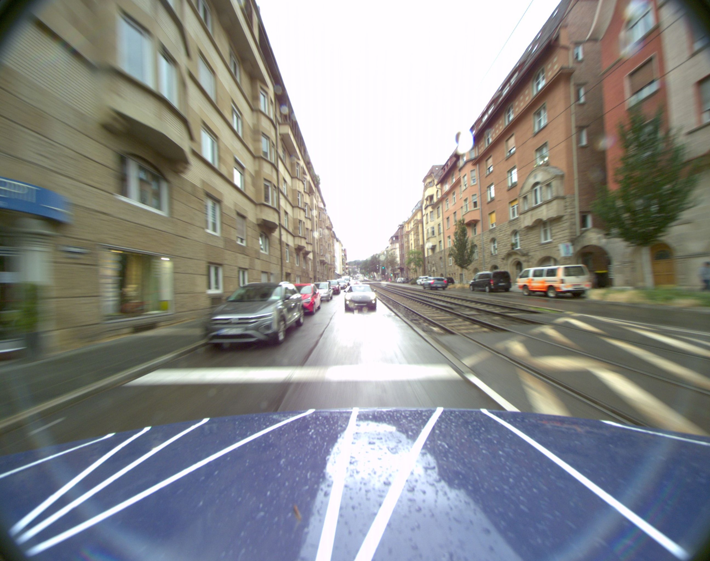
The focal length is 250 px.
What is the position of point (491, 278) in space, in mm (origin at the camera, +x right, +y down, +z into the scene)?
(11730, -438, 21593)

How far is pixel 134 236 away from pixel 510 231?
1177 inches

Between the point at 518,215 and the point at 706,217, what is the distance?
13.7 meters

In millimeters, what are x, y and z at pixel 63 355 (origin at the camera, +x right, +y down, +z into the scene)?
(-6515, 1605, 5537)

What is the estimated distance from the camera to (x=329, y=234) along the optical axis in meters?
62.8

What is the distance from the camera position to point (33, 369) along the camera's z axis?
476 cm

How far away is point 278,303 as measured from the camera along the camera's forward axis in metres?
6.91

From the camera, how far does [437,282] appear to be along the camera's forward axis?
92.9 feet

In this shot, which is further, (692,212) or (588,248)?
(588,248)

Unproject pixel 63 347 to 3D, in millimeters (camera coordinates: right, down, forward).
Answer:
(-6527, 1417, 5547)

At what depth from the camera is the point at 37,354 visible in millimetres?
4798

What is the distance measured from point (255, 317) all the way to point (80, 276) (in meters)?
4.45

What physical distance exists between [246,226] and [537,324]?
1521cm

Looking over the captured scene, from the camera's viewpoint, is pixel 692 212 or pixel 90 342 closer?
pixel 90 342

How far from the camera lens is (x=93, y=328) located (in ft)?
20.3

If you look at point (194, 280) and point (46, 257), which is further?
point (194, 280)

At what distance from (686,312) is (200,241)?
1861 cm

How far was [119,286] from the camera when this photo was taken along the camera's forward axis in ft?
28.7

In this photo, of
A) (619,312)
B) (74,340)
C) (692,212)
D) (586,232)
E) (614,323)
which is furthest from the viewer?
(586,232)

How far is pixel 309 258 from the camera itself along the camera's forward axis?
35245 mm

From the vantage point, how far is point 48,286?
5.35 metres

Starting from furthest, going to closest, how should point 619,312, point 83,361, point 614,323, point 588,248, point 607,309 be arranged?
point 588,248, point 607,309, point 619,312, point 614,323, point 83,361

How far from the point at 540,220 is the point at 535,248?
7.92ft
